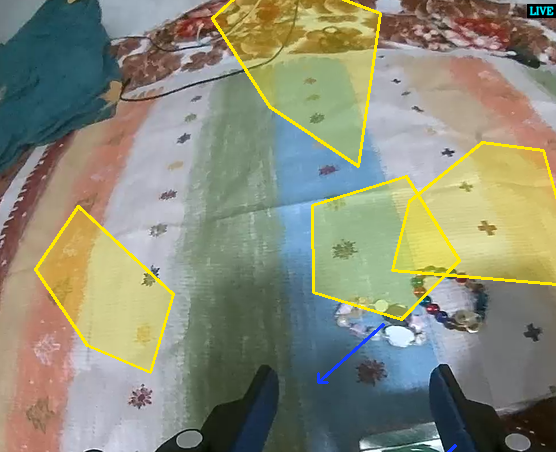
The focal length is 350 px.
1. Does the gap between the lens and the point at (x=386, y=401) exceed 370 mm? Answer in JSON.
{"answer": false}
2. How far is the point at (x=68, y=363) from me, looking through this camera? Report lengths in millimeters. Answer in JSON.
{"answer_mm": 280}
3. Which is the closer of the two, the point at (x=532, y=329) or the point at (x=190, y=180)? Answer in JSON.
{"answer": "point at (x=532, y=329)"}
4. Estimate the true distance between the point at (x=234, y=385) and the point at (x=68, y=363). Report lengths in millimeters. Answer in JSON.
{"answer_mm": 180}
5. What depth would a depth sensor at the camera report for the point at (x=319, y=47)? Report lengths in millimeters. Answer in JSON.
{"answer_mm": 662}
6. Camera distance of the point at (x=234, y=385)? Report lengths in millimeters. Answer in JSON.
{"answer_mm": 242}
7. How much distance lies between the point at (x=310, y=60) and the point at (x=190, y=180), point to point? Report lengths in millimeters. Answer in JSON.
{"answer_mm": 359}
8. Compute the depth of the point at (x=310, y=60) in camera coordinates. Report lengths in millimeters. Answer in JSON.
{"answer_mm": 616}
